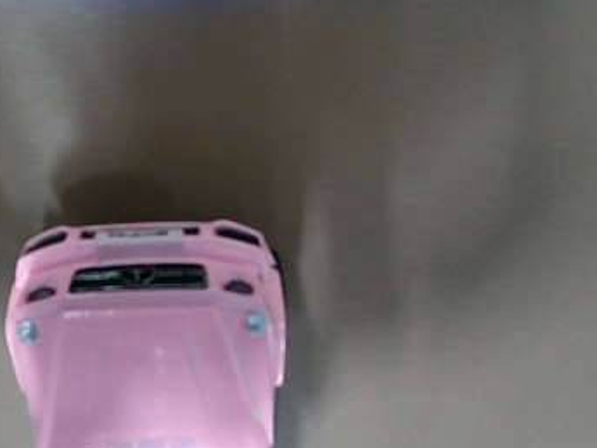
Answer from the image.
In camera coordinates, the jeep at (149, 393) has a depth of 4.6 inches.
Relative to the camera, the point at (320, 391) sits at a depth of 6.7 inches.
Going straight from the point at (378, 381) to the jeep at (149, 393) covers 2.8 inches.
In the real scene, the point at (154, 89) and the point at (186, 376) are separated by 2.1 inches, point to point.
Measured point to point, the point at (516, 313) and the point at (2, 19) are 4.9 inches apart.
